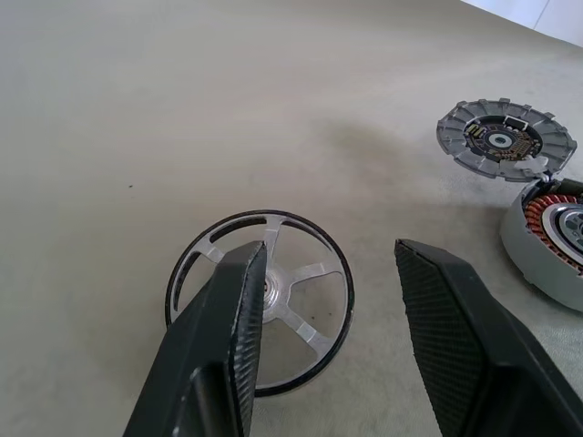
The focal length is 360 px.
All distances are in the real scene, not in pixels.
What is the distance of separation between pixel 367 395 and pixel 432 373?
0.086 m

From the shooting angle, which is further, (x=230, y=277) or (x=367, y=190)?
(x=367, y=190)

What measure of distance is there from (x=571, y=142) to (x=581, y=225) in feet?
0.245

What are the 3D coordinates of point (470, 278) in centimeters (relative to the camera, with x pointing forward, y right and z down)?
(7.4, 3.7, 1.2)

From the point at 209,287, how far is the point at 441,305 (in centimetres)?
4.8

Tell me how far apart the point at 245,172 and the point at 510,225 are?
16.9 centimetres

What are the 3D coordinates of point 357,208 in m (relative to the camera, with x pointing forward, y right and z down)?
(0.234, 0.044, -0.008)

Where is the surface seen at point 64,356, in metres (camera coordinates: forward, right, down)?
(0.154, -0.097, 0.059)

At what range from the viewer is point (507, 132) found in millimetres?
264

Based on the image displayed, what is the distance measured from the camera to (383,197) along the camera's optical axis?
0.243 metres

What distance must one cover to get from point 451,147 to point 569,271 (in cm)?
10.9

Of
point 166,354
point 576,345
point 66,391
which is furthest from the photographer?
point 576,345

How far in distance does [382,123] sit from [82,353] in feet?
0.872

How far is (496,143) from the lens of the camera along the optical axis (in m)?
0.257

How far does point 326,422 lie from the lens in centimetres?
14.7

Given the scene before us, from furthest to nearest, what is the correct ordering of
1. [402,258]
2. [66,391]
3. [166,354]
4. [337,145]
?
1. [337,145]
2. [66,391]
3. [402,258]
4. [166,354]

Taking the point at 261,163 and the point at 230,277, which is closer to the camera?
the point at 230,277

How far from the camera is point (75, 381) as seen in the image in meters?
0.147

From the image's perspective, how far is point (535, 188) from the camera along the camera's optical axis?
225 millimetres

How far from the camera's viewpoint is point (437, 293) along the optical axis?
7.7 cm

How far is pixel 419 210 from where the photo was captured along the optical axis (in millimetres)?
237

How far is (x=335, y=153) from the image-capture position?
27.2 cm
